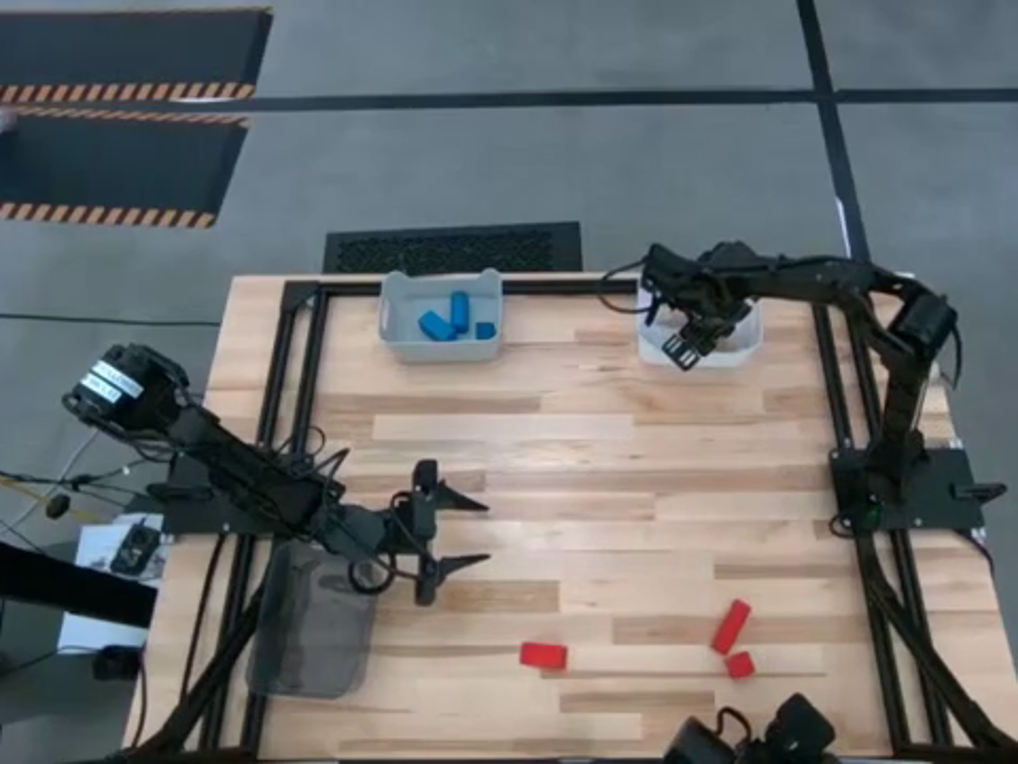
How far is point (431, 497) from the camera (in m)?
0.907
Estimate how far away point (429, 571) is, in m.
0.845
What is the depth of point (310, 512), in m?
0.832
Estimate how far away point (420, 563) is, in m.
0.871
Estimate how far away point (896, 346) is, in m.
0.713
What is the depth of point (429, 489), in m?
0.917
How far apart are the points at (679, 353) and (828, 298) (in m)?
0.312
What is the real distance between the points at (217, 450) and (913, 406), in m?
0.791
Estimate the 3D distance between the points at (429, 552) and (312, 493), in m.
0.167
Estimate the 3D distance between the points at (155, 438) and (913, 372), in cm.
79.9
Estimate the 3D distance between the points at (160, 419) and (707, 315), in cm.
67.9
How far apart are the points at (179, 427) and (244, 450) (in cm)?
7.6
